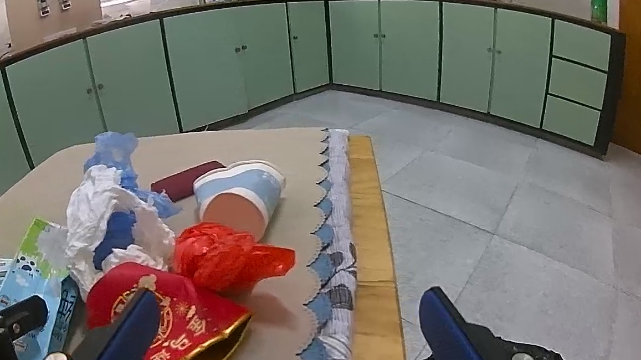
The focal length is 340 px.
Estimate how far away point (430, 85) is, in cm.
202.9
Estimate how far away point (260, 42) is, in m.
2.005
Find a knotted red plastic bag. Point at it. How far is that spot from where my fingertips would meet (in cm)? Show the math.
Where the fingertips would meet: at (294, 294), depth ≈ 12.9 cm
Knotted red plastic bag: at (222, 259), depth ≈ 18.8 cm
Forward = object depth - fingertip depth = 18.8 - 12.9 = 5.9 cm
Right of the fingertips ≈ -4.0 cm
Down from the fingertips ≈ -0.3 cm
Total distance = sqrt(forward^2 + right^2 + down^2) = sqrt(5.9^2 + (-4.0)^2 + (-0.3)^2) = 7.1 cm
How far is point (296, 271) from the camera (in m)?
0.238
